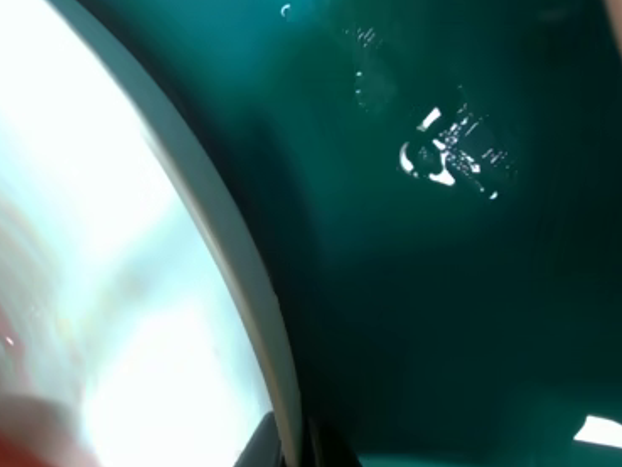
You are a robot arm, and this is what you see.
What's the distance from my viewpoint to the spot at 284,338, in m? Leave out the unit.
0.09

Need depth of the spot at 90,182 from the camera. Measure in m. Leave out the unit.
0.10

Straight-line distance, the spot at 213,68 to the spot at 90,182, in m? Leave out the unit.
0.03

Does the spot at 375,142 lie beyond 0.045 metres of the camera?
Yes.

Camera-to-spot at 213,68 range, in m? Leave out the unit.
0.09

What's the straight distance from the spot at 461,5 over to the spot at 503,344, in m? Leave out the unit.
0.05

